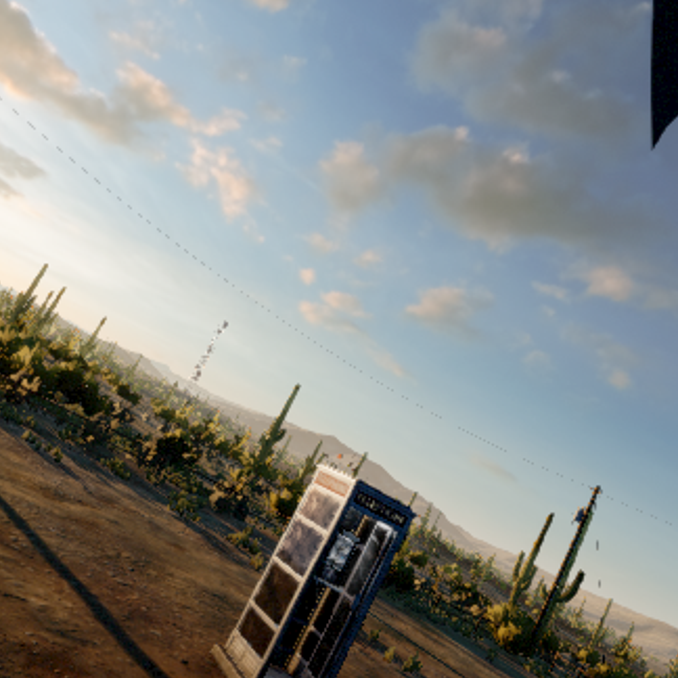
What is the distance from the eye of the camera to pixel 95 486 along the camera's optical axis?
15.2 meters

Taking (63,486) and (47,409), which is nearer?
(63,486)

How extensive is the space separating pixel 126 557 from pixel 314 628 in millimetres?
3697

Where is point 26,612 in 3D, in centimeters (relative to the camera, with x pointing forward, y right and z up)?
(655, -310, -274)

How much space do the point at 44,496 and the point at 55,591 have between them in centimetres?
465

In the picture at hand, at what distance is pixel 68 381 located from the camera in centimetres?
3812

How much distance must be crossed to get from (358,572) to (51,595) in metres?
3.53

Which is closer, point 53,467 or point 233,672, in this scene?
point 233,672

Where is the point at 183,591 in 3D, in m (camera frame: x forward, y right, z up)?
(10.32, -2.44, -4.00)

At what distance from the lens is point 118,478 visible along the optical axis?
18.5 meters

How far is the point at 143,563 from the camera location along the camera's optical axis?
10.7 meters

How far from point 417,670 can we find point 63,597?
29.3ft

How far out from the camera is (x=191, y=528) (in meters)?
16.6

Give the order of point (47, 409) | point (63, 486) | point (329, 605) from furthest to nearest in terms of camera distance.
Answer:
point (47, 409) → point (63, 486) → point (329, 605)

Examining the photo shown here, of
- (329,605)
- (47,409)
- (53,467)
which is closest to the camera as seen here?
(329,605)

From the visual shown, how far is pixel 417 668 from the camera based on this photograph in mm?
13752

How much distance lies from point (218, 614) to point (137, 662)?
349 cm

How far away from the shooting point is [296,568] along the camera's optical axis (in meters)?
7.83

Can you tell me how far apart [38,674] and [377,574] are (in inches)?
153

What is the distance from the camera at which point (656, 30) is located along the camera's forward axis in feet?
3.93

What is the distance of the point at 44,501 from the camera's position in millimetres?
11353

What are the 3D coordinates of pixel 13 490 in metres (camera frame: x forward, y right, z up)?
(10.90, -5.31, -2.53)
